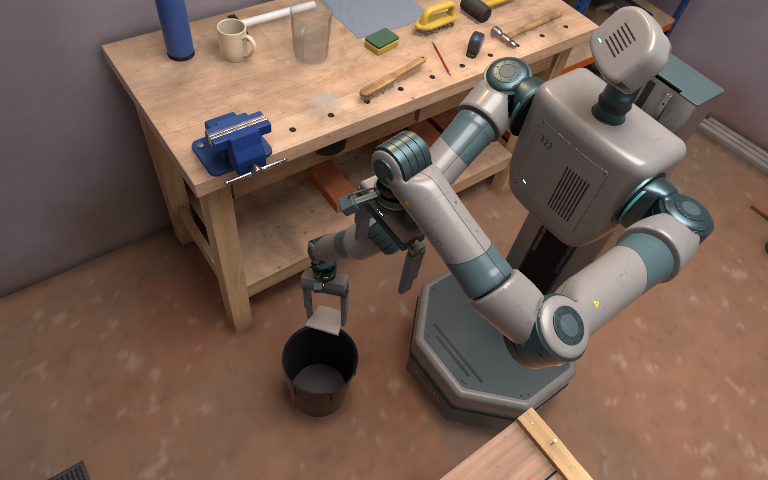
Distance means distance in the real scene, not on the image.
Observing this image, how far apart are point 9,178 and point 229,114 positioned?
2.806 feet

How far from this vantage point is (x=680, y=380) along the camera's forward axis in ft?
7.045

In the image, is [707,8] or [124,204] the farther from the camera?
[707,8]

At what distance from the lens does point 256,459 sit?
180.4cm

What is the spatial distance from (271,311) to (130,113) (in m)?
0.853

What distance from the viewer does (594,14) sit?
2691 millimetres

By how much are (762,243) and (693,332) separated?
2.359 ft

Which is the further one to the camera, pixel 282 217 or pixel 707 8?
pixel 707 8

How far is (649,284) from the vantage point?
0.940 meters

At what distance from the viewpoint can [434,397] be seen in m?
1.906

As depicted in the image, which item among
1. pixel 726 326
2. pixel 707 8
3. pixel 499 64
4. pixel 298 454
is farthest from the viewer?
pixel 707 8

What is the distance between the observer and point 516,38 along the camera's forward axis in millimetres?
1850

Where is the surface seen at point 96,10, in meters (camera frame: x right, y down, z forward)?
(-0.786, -0.627, 1.521)

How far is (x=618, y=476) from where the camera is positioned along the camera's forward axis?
6.238ft

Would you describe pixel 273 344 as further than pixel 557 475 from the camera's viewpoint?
Yes

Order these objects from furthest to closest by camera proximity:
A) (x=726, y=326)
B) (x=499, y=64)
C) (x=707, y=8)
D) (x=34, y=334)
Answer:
1. (x=707, y=8)
2. (x=726, y=326)
3. (x=34, y=334)
4. (x=499, y=64)

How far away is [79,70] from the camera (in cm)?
161.0

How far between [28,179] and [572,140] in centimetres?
163.6

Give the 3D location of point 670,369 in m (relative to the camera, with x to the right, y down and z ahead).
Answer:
(1.118, 0.506, 2.171)

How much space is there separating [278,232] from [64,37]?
891 millimetres

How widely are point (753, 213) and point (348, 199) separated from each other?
105.36 inches

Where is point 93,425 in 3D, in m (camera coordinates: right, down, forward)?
(-0.946, 0.604, 1.811)

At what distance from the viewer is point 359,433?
1.891 m
